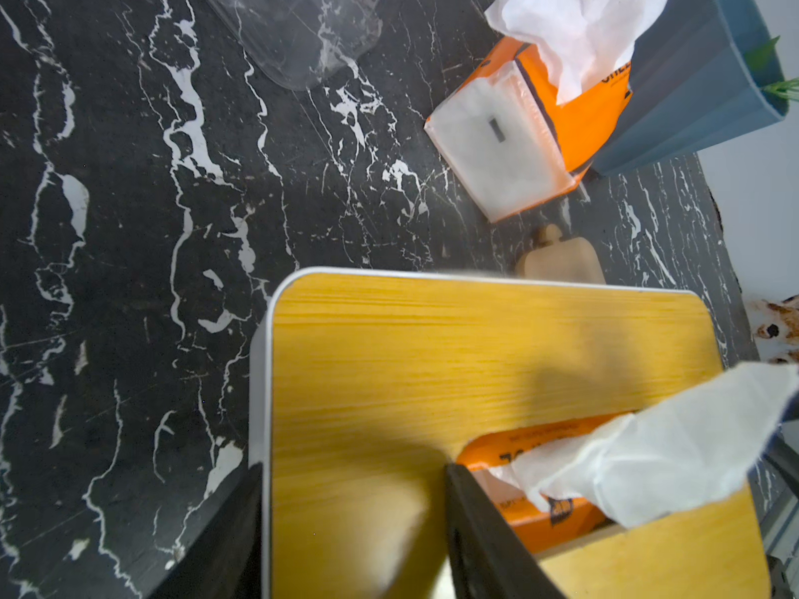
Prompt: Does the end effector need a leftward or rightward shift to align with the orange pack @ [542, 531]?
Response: right

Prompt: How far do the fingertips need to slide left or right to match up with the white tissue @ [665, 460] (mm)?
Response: right: 82 mm

